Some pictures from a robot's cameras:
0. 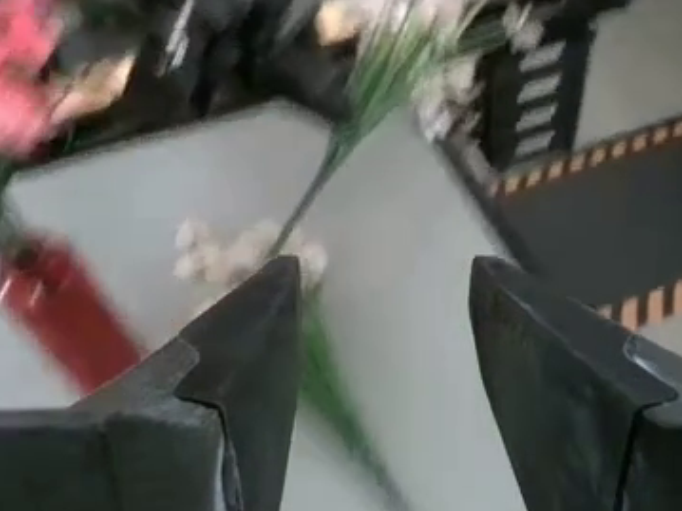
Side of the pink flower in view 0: left.
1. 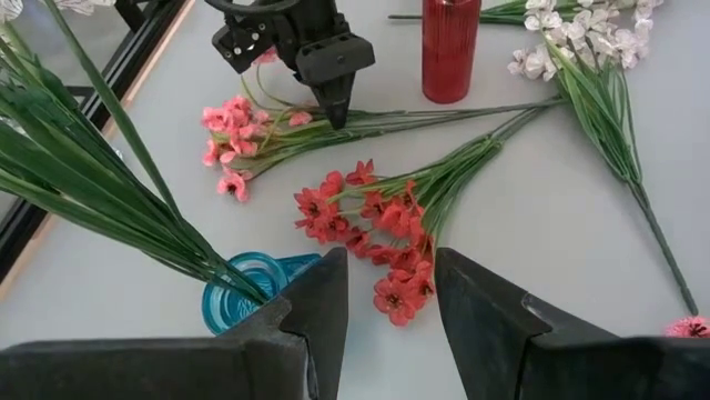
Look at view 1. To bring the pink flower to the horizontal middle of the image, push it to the left.
